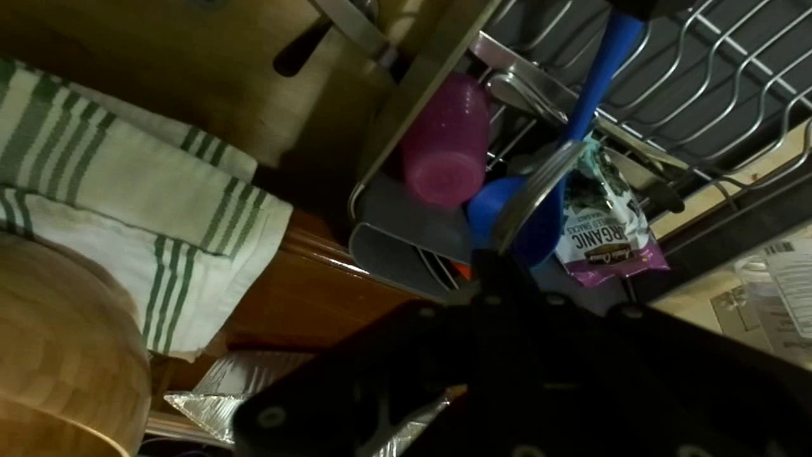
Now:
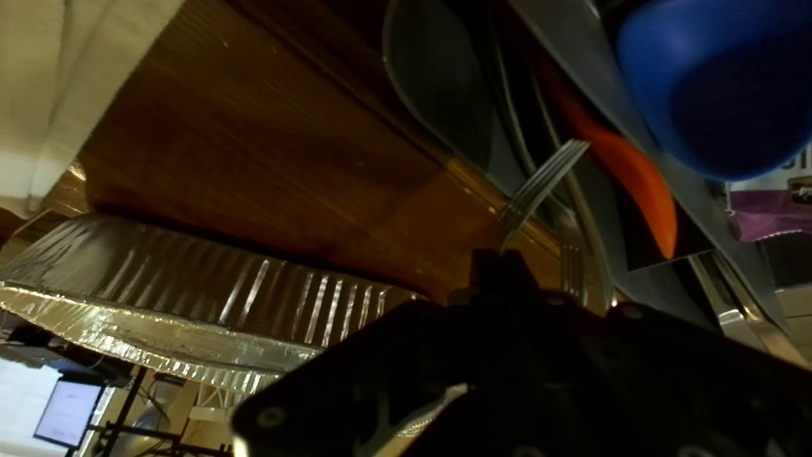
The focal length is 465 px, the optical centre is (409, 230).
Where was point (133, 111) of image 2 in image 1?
[250, 296]
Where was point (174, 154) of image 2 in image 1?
[270, 311]
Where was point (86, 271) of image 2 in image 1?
[235, 382]
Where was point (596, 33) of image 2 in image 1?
[452, 213]
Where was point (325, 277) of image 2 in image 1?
hidden
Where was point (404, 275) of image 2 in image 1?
hidden
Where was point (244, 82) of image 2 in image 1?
[299, 273]
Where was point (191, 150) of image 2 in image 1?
[278, 307]
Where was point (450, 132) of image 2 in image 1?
[394, 277]
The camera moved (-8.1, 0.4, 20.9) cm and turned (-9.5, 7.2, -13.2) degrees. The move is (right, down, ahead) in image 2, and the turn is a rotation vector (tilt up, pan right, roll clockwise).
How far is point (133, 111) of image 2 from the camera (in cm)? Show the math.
Same point in image 1: (250, 296)
Lens distortion: small
Corrected for the turn = (250, 296) rotated by (9.5, -7.2, 13.2) degrees = (180, 174)
Parallax in y = 174 − 111 = 63 px
Pixels from centre = 174 − 230 = -56 px
Depth = (focal length × move down − pixels from centre × move ahead) ÷ parallax = (465 × 0.4 − (-56) × 20.9) ÷ 63 = (186 − (-1170.4)) ÷ 63 = 1356.4 ÷ 63 = 21.5 cm
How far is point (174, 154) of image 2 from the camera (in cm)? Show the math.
Same point in image 1: (270, 311)
Lens distortion: small
Corrected for the turn = (270, 311) rotated by (9.5, -7.2, 13.2) degrees = (199, 194)
Parallax in y = 194 − 154 = 40 px
Pixels from centre = 194 − 230 = -36 px
Depth = (focal length × move down − pixels from centre × move ahead) ÷ parallax = (465 × 0.4 − (-36) × 20.9) ÷ 40 = (186 − (-752.4)) ÷ 40 = 938.4 ÷ 40 = 23.5 cm
